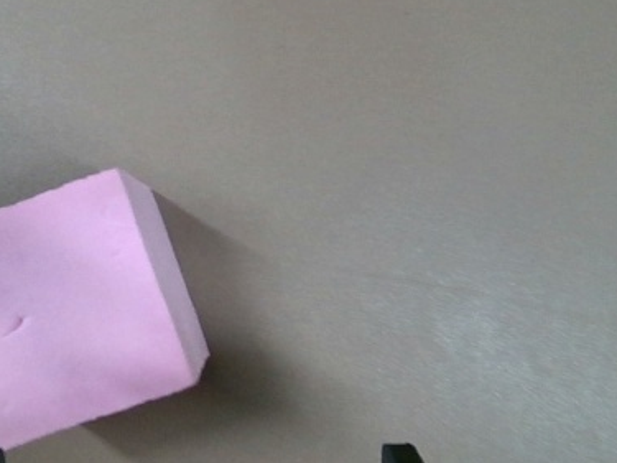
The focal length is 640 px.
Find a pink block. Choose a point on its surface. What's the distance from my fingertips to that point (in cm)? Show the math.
Where the fingertips would meet: pixel (195, 454), depth ≈ 16.4 cm
Pink block: pixel (71, 317), depth ≈ 17.2 cm
Ahead = object depth - fingertip depth = 17.2 - 16.4 = 0.8 cm
Right of the fingertips ≈ -3.4 cm
Down from the fingertips ≈ -3.4 cm
Distance = √(ahead² + right² + down²) = √(0.8² + (-3.4)² + (-3.4)²) = 4.9 cm
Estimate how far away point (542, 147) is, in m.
0.232
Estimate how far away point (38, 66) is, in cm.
23.9
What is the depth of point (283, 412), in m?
0.227
